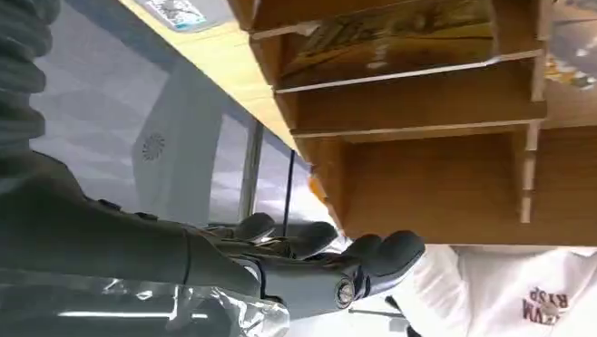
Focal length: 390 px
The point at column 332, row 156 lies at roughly 234 mm from the camera.
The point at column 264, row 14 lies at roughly 154 mm from the camera.
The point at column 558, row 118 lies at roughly 209 mm from the camera.
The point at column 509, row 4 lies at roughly 138 mm from the camera.
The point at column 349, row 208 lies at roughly 244 mm from the camera.
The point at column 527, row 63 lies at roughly 151 mm from the camera.
